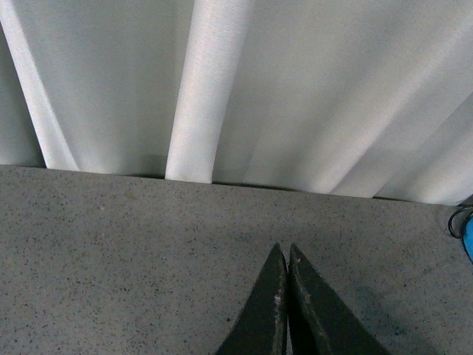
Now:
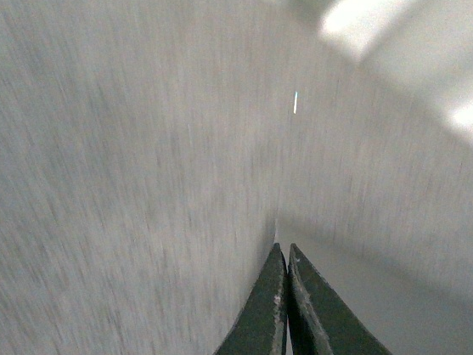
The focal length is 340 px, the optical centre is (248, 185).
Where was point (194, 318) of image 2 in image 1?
out of view
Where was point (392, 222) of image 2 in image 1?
hidden
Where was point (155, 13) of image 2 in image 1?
out of view
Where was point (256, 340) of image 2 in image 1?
on the gripper
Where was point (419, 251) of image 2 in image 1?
hidden
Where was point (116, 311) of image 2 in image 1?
out of view
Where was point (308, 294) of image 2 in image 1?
on the gripper
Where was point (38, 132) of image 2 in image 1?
out of view
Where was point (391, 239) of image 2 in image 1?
hidden
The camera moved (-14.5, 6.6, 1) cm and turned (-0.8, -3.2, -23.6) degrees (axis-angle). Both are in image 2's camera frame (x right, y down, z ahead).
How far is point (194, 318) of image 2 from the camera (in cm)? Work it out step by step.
Same point in image 1: out of view, so can't triangulate
Estimated depth ≈ 22.5 cm
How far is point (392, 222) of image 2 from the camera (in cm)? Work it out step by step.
Same point in image 1: hidden, so can't triangulate
Estimated depth ≈ 35.2 cm
